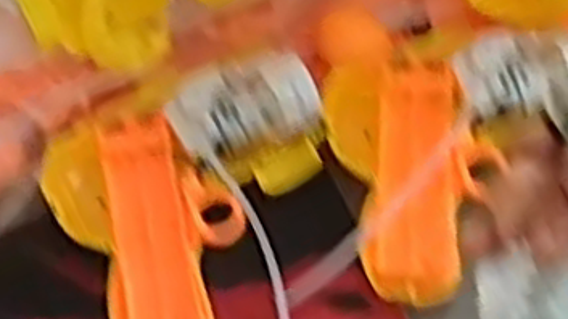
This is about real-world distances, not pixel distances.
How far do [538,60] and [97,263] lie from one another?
0.231 metres

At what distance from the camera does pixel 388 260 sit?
482mm

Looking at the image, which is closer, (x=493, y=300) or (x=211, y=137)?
(x=493, y=300)

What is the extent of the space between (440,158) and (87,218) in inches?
6.61

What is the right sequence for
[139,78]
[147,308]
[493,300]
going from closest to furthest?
1. [493,300]
2. [147,308]
3. [139,78]

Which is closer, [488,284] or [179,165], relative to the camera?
[488,284]

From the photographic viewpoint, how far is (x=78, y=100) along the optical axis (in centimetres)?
51.5

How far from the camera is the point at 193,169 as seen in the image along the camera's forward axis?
19.45 inches

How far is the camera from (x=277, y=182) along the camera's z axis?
1.655 feet

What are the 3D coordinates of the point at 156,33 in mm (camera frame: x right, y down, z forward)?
(-62, -61, 506)

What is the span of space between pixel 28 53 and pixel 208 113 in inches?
3.65

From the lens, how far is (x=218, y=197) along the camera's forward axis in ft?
1.610

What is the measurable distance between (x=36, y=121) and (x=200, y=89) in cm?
8.2

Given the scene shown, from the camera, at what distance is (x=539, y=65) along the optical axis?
50.9 cm

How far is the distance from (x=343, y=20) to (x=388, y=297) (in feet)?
0.479

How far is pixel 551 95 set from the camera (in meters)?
0.507

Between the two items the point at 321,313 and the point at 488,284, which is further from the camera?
the point at 321,313

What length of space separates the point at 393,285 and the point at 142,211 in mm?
119

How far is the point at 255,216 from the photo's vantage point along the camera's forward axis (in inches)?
19.29

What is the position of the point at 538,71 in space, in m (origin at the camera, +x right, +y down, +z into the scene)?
(0.121, -0.042, 0.510)

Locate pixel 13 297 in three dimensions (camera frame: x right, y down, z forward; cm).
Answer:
(-12.7, 6.5, 49.1)

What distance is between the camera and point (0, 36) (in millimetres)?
495

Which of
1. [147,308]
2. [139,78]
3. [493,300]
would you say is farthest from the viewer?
[139,78]
